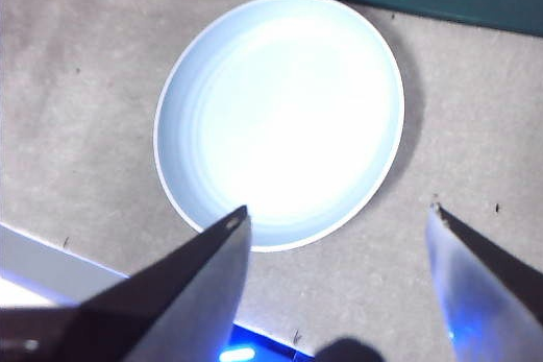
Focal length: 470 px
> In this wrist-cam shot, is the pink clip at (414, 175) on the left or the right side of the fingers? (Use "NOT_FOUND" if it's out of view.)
NOT_FOUND
